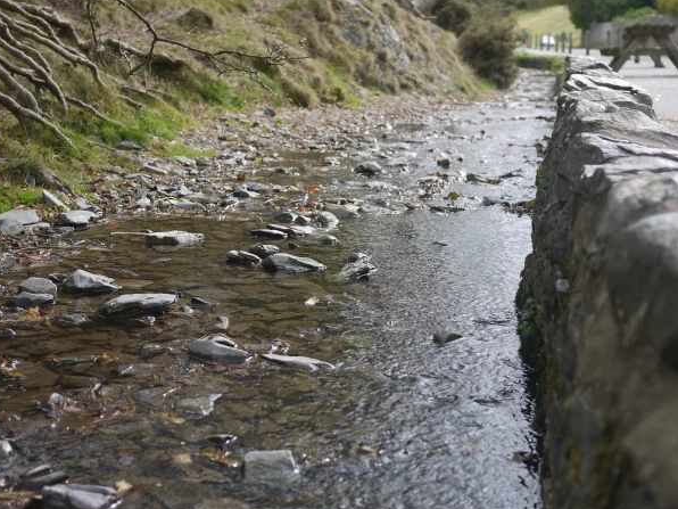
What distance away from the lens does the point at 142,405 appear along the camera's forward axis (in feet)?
9.95

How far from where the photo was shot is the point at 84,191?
22.2 ft

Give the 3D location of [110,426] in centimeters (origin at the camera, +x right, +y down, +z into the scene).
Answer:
(-80, 60, 286)

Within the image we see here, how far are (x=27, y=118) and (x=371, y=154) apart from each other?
4575 millimetres

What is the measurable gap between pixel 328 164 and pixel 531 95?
1510 centimetres

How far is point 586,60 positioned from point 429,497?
8.88 metres

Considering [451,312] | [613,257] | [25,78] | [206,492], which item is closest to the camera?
[613,257]

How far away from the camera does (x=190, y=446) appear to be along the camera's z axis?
2.74 meters

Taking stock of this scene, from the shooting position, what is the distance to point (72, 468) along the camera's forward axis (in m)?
2.56

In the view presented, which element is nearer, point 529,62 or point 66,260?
point 66,260

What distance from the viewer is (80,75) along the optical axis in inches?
336

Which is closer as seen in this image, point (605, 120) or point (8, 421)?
point (8, 421)

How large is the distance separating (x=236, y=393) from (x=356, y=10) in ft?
55.9

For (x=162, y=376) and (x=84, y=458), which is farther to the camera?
(x=162, y=376)

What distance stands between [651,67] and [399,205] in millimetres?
19480

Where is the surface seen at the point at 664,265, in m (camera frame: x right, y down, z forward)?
(0.58, 0.02, 1.44)

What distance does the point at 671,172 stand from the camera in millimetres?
2115

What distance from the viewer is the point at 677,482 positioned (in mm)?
1193

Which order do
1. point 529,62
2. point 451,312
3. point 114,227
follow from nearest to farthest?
point 451,312 < point 114,227 < point 529,62

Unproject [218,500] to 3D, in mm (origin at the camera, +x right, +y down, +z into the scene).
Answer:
(-359, 735, 2433)

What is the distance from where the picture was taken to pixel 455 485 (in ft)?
8.44

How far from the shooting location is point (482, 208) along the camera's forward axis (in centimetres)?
697

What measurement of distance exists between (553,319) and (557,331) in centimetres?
29
